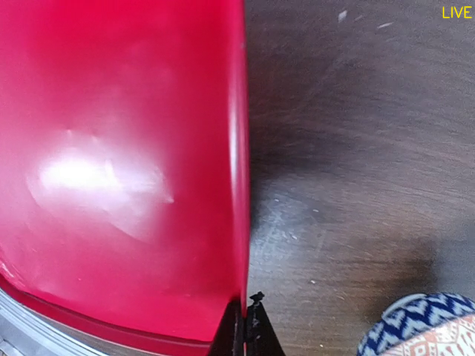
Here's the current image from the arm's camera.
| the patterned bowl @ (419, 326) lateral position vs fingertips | Right 0.099 meters. |
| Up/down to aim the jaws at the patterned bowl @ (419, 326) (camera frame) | Down. |
